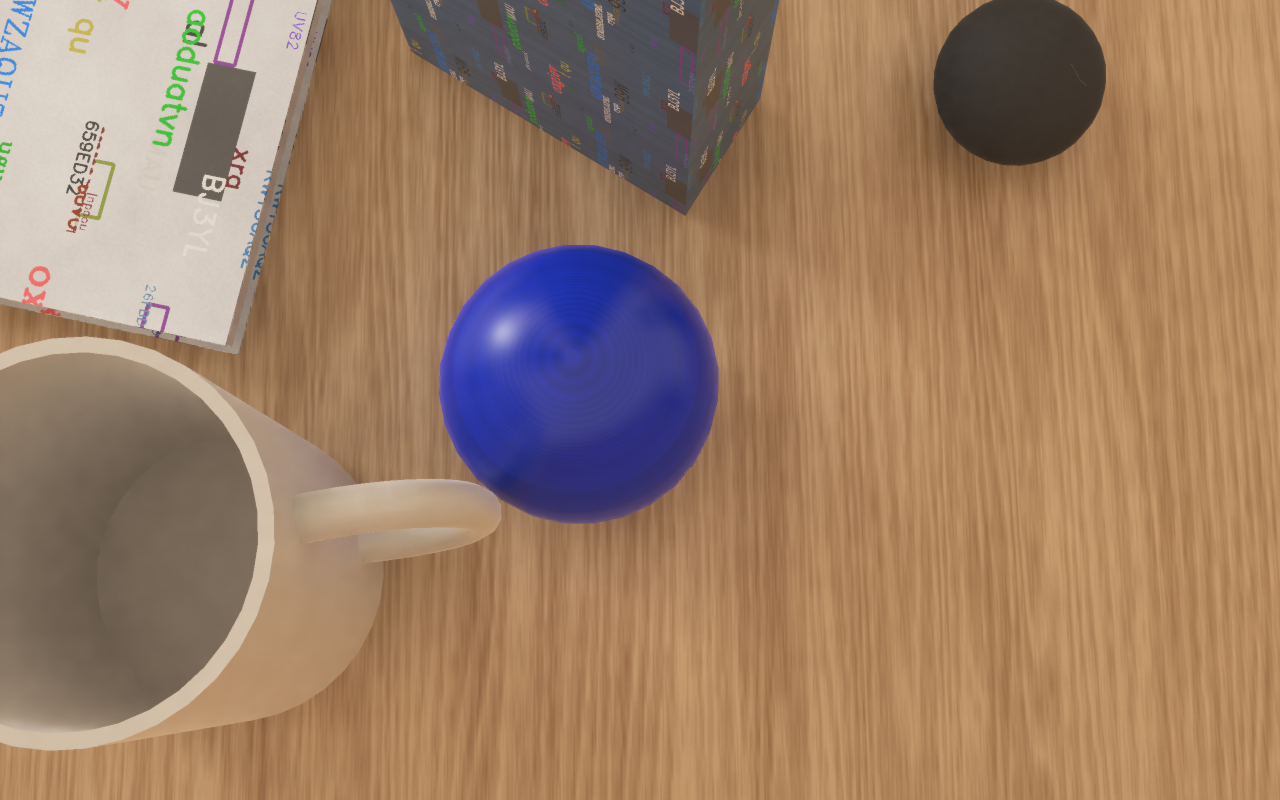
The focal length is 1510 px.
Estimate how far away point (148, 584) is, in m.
0.385
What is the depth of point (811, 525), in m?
0.390
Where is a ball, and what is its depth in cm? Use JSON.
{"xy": [1019, 80], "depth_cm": 36.7}
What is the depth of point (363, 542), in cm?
35.8
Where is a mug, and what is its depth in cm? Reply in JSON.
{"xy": [178, 549], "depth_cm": 38.7}
